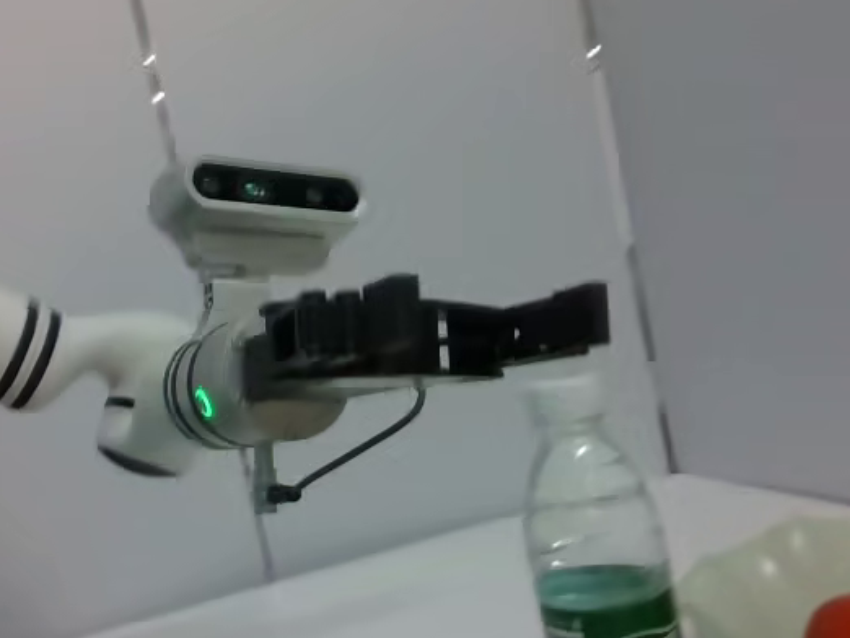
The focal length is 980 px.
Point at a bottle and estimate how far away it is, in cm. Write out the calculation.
Location: (598, 559)
Opposite edges: (537, 593), (670, 567)
Apparent size = sqrt((670 - 537)^2 + (593 - 567)^2) = 136 px
Real size ≈ 5.7 cm
Depth = focal length * real size / apparent size = 980 * 5.7 / 136 = 41.1 cm
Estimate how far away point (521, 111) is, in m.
0.929
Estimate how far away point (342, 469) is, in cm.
90.5
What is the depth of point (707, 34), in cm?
80.0
